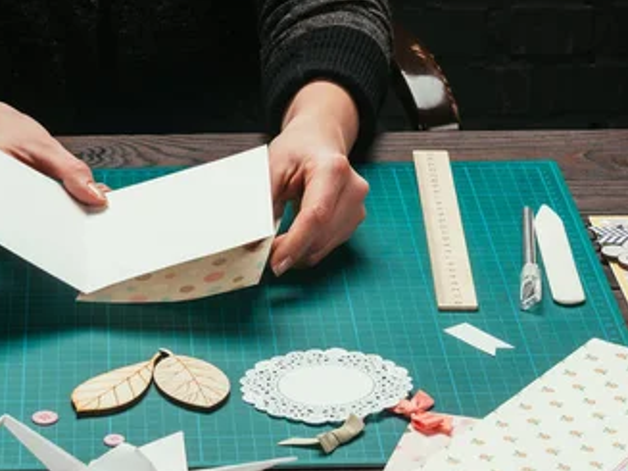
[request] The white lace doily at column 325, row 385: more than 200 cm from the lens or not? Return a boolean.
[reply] False
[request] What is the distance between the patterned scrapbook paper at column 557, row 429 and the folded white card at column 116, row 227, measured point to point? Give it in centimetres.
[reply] 33 cm.
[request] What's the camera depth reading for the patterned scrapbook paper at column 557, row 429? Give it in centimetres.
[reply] 126 cm.
